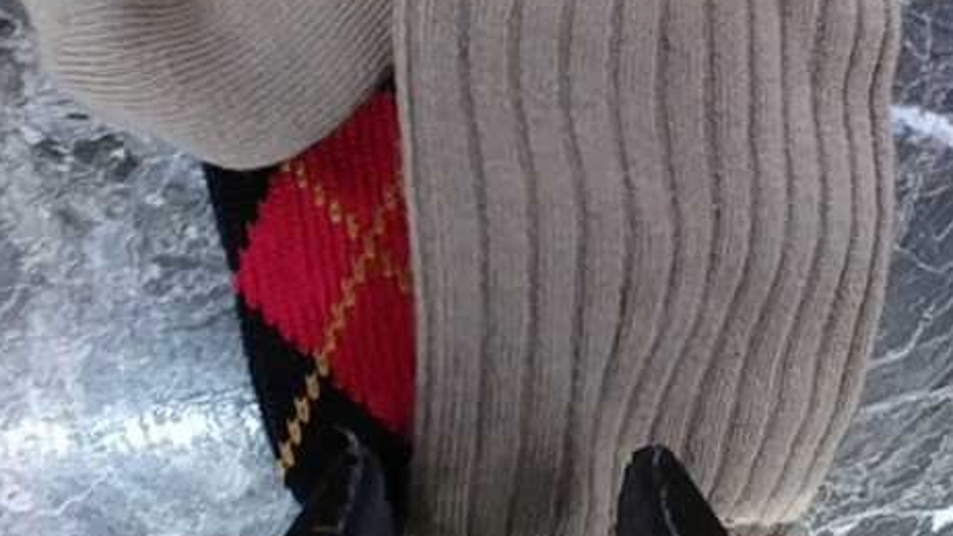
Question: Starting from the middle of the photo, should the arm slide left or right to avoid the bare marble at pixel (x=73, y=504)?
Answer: right

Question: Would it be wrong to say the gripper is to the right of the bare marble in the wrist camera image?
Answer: no

